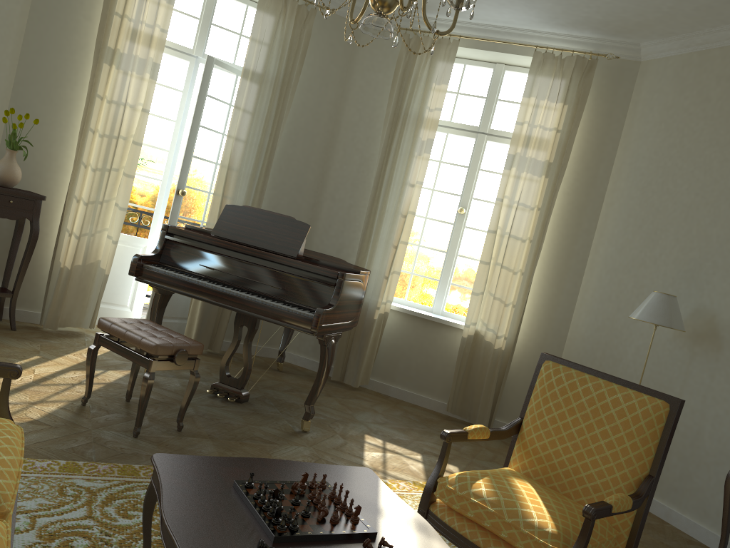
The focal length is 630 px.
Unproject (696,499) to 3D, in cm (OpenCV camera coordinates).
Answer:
(226, 153, 431)

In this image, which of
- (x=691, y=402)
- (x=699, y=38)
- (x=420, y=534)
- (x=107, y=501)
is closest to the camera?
(x=420, y=534)

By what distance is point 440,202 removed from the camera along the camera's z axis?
6.35 metres

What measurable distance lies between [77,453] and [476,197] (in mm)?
4304

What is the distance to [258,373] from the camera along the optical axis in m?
5.72

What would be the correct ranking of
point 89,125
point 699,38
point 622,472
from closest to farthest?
point 622,472 < point 699,38 < point 89,125

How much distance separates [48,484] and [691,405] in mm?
4067

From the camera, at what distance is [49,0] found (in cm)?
519

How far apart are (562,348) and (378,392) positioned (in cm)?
177

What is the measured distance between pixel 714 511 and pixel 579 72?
142 inches

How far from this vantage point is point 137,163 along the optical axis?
217 inches

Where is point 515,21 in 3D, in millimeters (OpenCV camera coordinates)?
(1333, -2234, 5588)

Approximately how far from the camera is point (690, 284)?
4.66 metres

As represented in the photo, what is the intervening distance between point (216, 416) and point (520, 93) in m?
4.13

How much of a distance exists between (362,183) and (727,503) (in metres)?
4.06

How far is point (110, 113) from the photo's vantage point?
5.34 metres

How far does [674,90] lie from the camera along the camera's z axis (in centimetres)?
513

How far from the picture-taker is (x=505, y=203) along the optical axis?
18.8ft

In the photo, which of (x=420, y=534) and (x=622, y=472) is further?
(x=622, y=472)

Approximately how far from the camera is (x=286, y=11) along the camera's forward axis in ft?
19.1

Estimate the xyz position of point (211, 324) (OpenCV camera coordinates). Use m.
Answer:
(-1.46, 0.48, 6.00)

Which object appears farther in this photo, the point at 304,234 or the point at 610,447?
the point at 304,234

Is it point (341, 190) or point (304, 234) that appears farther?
point (341, 190)
